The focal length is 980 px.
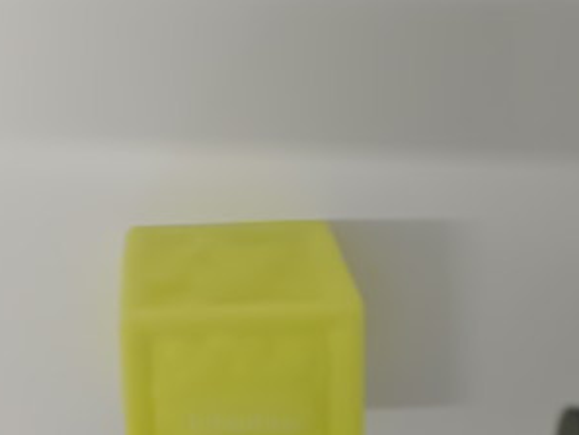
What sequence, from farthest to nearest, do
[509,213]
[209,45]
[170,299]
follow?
[509,213], [209,45], [170,299]

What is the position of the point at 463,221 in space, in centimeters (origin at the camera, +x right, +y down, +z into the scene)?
(4.5, 0.1, 26.6)

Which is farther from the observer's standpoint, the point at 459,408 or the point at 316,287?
the point at 459,408

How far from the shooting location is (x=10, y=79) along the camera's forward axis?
24.3 cm

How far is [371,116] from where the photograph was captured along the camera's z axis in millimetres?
255

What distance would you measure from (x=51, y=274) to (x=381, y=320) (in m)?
0.090

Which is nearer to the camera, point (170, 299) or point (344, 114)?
point (170, 299)

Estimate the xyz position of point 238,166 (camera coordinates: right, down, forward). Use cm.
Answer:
(-1.3, -1.3, 25.6)

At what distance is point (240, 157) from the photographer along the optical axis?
0.255m

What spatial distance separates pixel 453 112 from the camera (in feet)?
0.840

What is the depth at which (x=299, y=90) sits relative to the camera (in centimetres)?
25.1

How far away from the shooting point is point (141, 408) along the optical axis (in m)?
0.222

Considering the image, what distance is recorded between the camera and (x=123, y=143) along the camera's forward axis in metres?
0.251

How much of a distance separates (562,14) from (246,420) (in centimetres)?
12.5

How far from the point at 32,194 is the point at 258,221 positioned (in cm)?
6.0

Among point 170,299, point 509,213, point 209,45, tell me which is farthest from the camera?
point 509,213

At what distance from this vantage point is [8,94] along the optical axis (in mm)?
244

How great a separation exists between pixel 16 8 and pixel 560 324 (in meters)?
0.166

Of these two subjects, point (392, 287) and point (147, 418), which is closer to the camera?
point (147, 418)

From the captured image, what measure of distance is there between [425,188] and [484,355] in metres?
0.051

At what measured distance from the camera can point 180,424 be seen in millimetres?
224

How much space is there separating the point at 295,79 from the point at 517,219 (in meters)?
0.070

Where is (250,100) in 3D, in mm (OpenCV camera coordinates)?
(-10, -30, 250)
